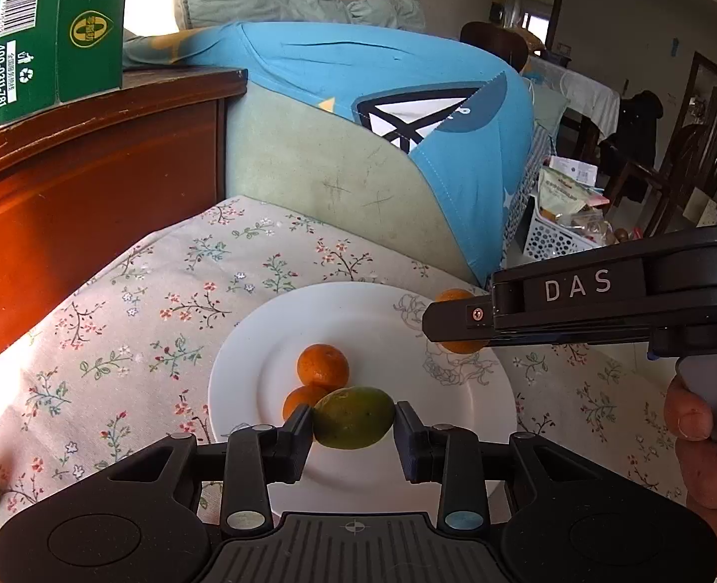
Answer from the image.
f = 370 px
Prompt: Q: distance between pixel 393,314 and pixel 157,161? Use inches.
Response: Straight line: 11 inches.

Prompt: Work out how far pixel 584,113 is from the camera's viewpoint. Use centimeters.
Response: Approximately 174 centimeters.

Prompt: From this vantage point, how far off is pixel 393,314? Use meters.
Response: Depth: 0.30 meters.

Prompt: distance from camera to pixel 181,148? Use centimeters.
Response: Pixel 181,148 sits about 34 centimeters away.

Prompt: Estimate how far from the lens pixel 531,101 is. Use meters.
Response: It's 0.27 meters away.

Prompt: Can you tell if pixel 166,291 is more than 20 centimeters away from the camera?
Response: Yes.

